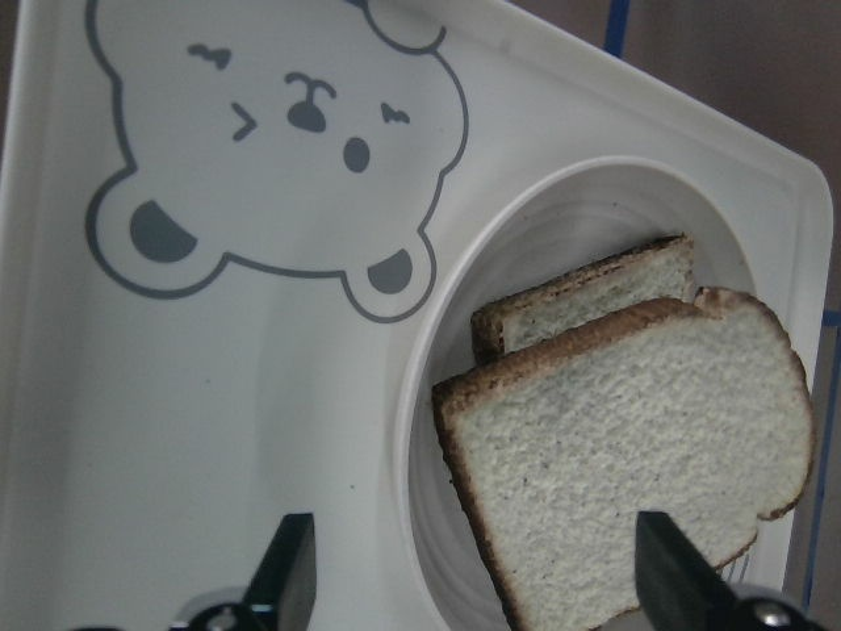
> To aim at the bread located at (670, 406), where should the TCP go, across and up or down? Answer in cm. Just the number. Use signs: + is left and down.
[-7.4, -2.0]
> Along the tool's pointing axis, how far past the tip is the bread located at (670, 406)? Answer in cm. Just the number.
5.8
